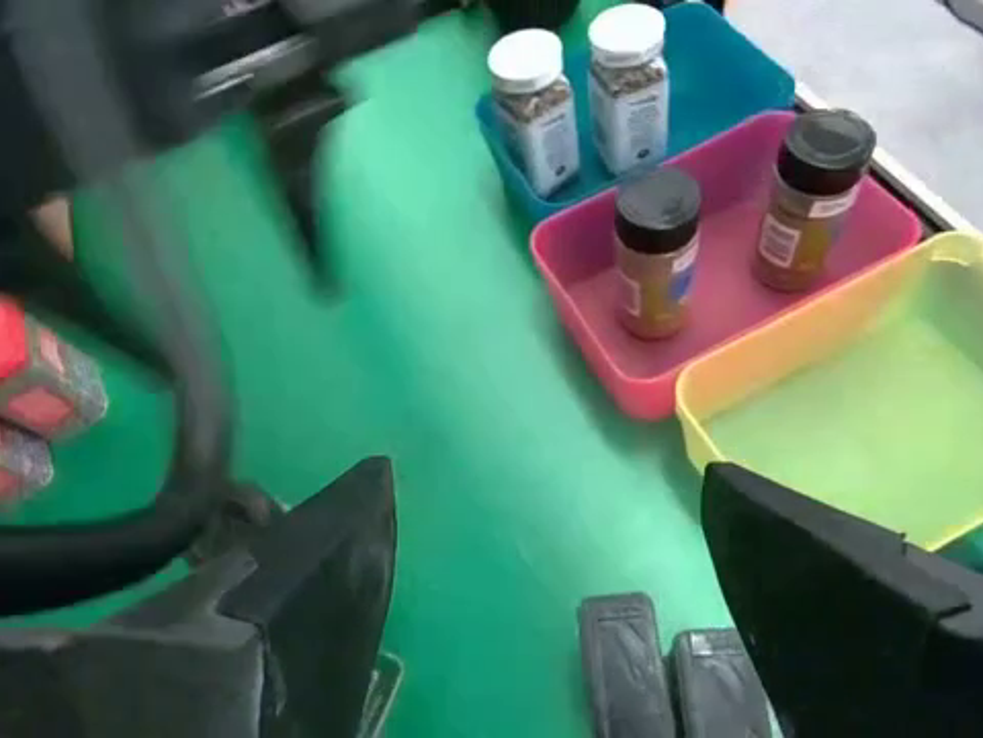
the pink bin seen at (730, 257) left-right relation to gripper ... right
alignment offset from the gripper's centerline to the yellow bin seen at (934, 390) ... right 23.9 cm / down 8.4 cm
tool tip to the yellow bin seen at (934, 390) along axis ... 25.1 cm
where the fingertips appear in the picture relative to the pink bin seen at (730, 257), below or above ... below
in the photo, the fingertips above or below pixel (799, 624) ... above
